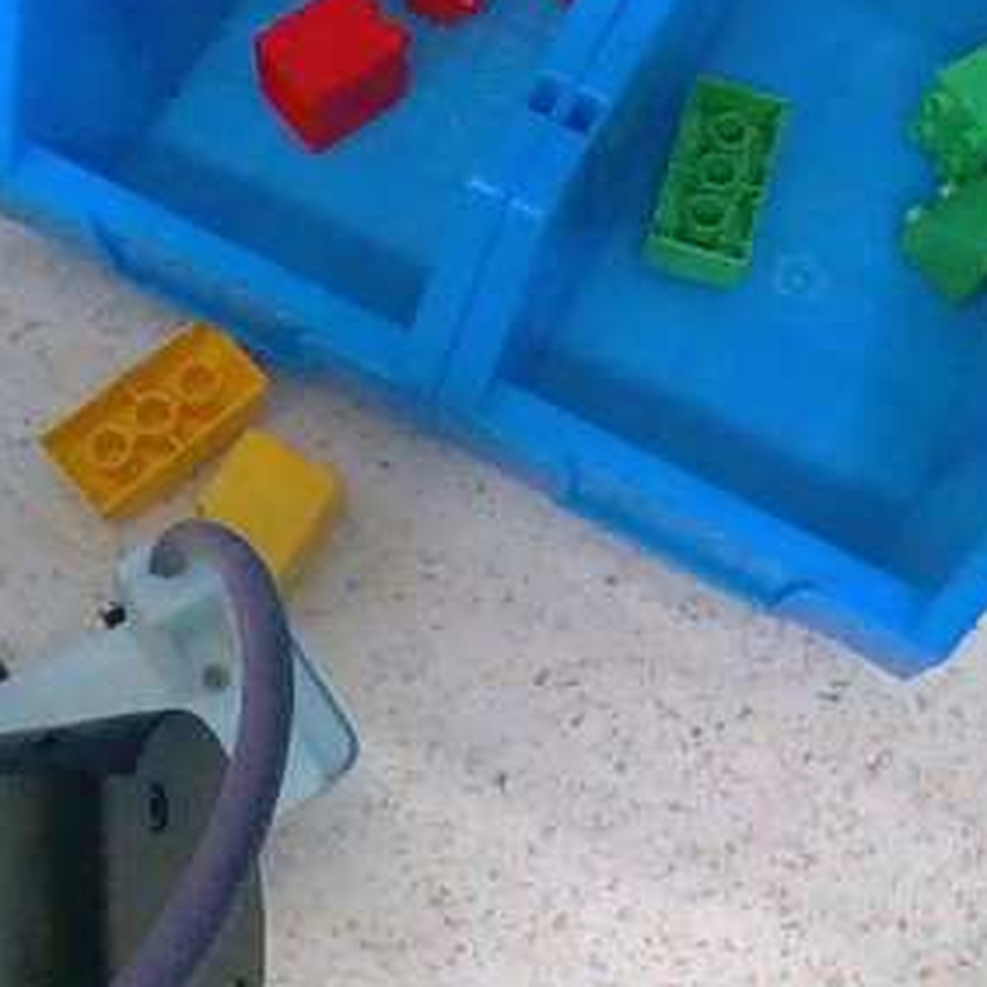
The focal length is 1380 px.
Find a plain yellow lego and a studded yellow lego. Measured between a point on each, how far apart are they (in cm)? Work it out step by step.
Plain yellow lego: at (267, 502), depth ≈ 38.9 cm
Studded yellow lego: at (159, 418), depth ≈ 41.5 cm
Offset in the image plane ≈ 4.4 cm
Depth offset = 41.5 − 38.9 = 2.6 cm
Straight-line distance = √(offset in the image plane² + depth offset²) = √(4.4² + 2.6²) = 5.1 cm
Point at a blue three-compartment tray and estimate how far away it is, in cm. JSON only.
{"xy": [740, 519], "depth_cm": 36.7}
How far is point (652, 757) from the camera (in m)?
0.400
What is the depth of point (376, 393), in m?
0.397
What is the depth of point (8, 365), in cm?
43.3
